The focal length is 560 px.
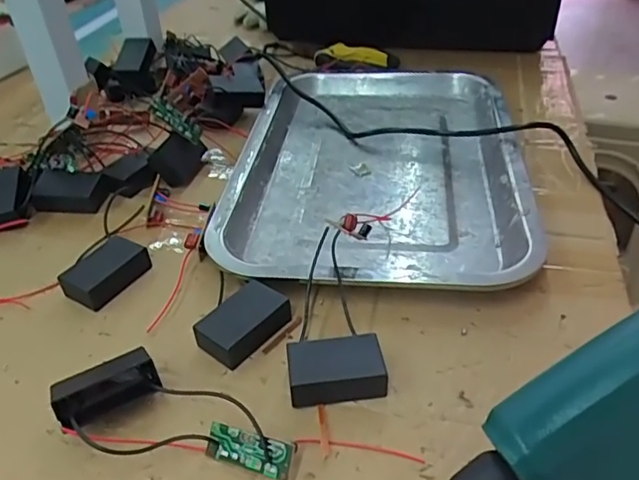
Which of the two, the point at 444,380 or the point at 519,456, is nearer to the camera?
the point at 519,456

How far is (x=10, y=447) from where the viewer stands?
272 millimetres

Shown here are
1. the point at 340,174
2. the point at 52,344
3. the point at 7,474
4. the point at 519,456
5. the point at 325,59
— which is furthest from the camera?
the point at 325,59

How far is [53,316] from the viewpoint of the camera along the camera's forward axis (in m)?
0.338

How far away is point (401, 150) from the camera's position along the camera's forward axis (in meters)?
0.464

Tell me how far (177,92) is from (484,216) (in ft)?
1.012

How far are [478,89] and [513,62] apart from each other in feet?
0.359

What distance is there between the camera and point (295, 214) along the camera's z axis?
0.404m

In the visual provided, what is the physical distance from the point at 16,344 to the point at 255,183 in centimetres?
19.1

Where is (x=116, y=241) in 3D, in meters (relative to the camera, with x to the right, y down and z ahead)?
(-0.132, 0.001, 0.366)

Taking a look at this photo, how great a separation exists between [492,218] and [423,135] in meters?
0.111

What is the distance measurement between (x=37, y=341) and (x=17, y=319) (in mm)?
25

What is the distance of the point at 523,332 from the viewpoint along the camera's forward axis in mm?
311

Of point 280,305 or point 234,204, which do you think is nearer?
point 280,305

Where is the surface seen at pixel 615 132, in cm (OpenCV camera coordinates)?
(60.5, -21.9, 115.0)

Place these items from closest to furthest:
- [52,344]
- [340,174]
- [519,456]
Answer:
[519,456], [52,344], [340,174]

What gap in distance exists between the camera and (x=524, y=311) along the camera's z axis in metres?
0.323

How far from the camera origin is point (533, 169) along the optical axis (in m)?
0.434

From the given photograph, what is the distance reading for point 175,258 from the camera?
0.375 meters

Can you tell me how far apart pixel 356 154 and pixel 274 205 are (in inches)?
3.63

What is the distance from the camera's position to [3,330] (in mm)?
330

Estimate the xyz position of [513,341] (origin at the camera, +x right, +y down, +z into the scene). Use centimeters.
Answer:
(10.5, 5.5, 30.5)

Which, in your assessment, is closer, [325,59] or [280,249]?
[280,249]
